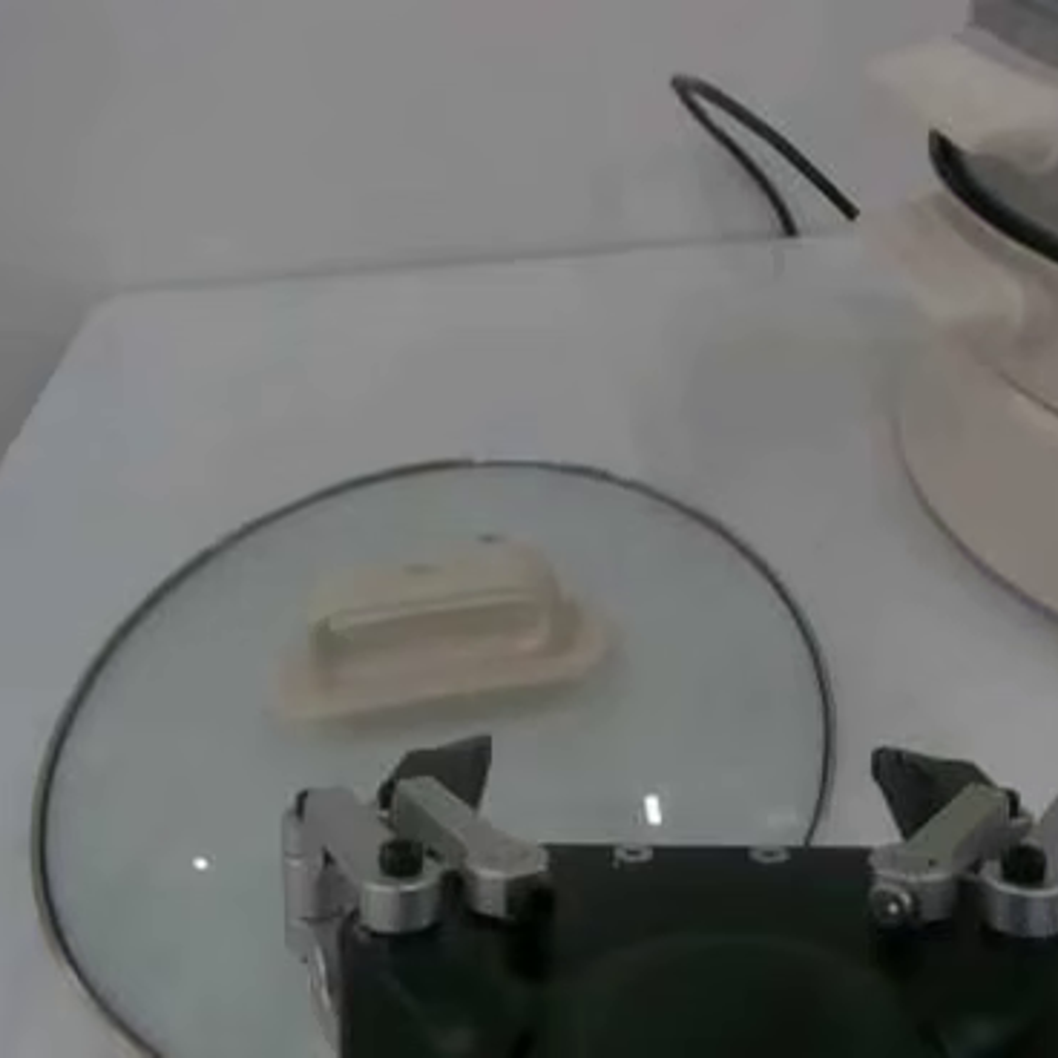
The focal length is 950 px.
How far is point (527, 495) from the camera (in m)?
0.447
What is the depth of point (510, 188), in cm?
60.3
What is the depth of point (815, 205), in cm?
65.7
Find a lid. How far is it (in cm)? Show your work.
Position in the image: (665, 748)
Edges: (39, 893), (772, 574)
Size in pixels = sqrt((772 - 39)^2 + (893 - 574)^2) = 799 px
Actual size ≈ 29.2 cm
Distance from the camera = focal length * actual size / size in pixels = 950 * 29.2 / 799 = 34.7 cm
